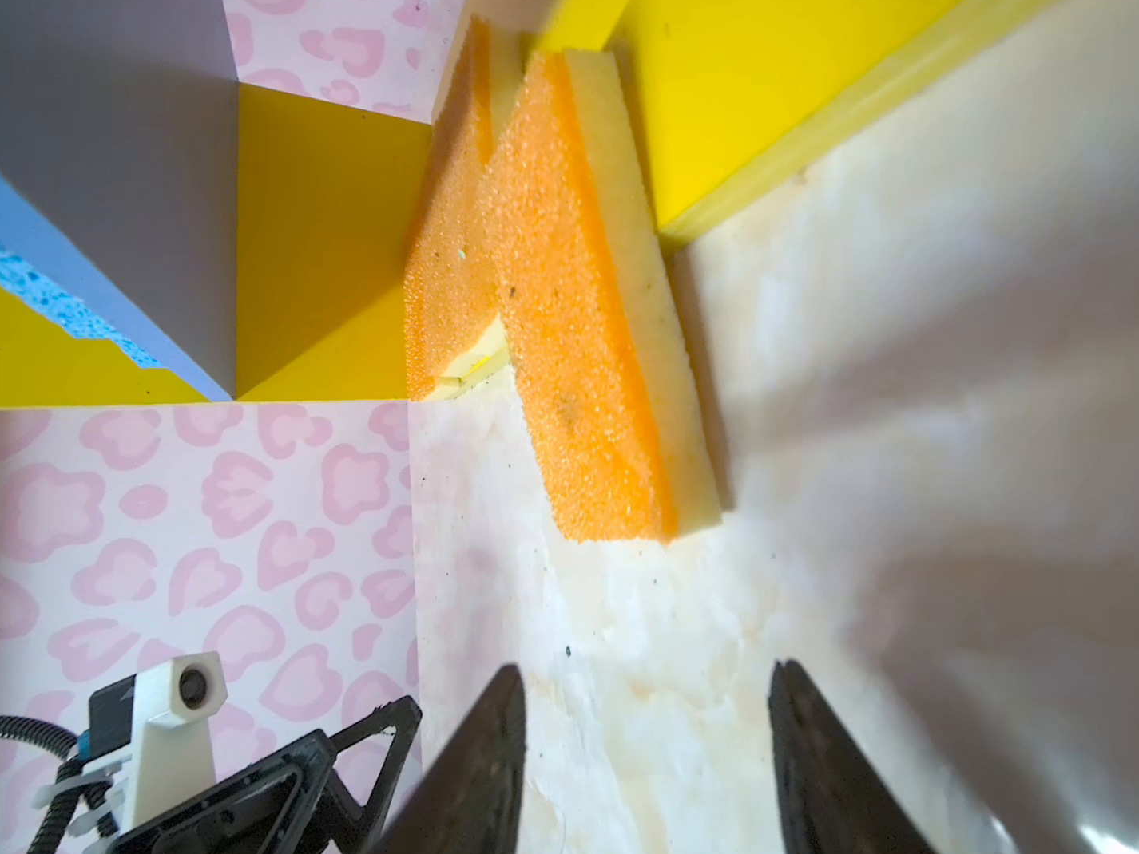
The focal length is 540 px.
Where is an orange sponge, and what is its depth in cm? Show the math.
Position in the image: (587, 307)
Edge pixels: (528, 70), (643, 538)
Size in pixels = sqrt((643 - 528)**2 + (538 - 70)**2) = 482 px
Physical size ~ 12.1 cm
Depth = focal length * physical size / size in pixels = 540 * 12.1 / 482 = 13.6 cm
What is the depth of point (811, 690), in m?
0.08
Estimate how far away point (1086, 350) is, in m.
0.07
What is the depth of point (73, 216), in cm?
11.8
